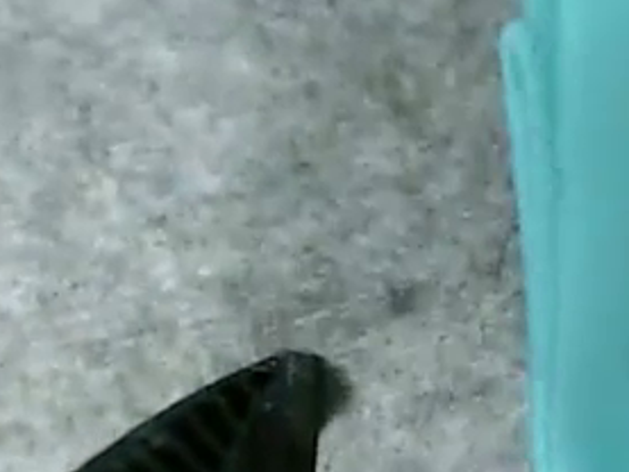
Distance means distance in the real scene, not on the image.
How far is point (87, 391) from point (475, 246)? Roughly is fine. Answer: About 5 cm apart.
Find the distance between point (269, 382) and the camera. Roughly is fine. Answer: 11 cm or so.
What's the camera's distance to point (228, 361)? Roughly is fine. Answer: 12 cm, roughly.
